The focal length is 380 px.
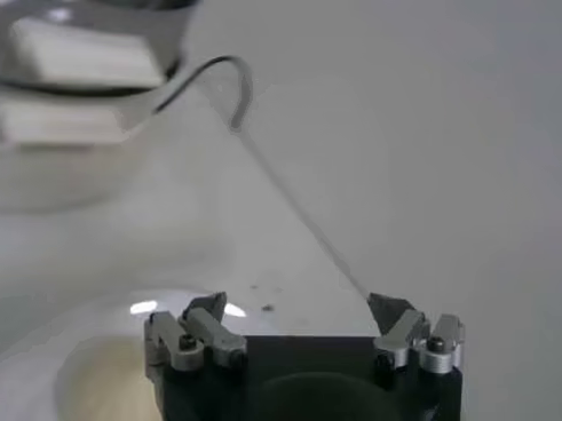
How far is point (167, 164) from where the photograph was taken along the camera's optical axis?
1.443 feet

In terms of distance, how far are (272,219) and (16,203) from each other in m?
0.262

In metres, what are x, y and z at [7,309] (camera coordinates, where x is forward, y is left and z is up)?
(0.286, 0.211, -0.076)

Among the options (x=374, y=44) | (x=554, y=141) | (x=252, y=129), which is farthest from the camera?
(x=252, y=129)

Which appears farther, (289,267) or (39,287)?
(289,267)

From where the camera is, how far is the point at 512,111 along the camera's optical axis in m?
0.365

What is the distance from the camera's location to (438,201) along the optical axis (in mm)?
438

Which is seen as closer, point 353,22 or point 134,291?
point 134,291

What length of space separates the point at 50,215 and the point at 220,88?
1.033 ft

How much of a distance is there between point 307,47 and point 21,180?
423mm

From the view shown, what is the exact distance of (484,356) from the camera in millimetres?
412

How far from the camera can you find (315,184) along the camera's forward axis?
0.538m

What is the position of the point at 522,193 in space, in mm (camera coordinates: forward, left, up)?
(365, -237, 16)

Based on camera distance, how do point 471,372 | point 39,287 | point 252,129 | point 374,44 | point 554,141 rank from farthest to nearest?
point 252,129 → point 374,44 → point 471,372 → point 554,141 → point 39,287

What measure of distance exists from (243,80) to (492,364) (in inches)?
19.81

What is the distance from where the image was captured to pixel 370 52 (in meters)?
0.493

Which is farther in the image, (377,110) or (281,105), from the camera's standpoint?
(281,105)

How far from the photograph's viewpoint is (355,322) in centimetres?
42.8

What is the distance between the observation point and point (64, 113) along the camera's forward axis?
0.780 ft

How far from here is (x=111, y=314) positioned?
304 millimetres

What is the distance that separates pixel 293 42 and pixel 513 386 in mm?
537

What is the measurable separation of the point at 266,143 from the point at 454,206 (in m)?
0.266

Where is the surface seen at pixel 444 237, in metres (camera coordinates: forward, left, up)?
(0.436, -0.191, -0.031)
